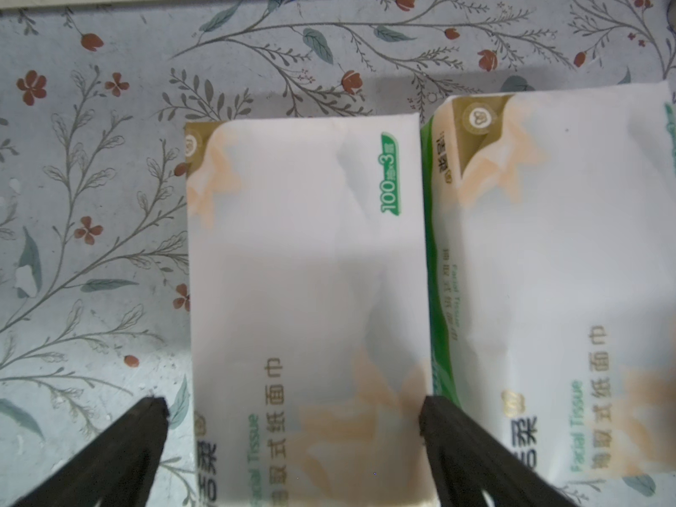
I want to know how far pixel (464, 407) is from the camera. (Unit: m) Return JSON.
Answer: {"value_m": 0.105}
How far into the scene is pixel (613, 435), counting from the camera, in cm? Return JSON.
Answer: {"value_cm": 10.3}
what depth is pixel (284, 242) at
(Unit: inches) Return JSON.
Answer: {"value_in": 3.7}
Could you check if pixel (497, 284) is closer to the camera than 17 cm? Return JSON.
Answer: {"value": true}
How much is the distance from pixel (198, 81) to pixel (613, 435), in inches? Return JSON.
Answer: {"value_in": 8.6}
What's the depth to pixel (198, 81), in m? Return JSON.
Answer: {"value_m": 0.144}
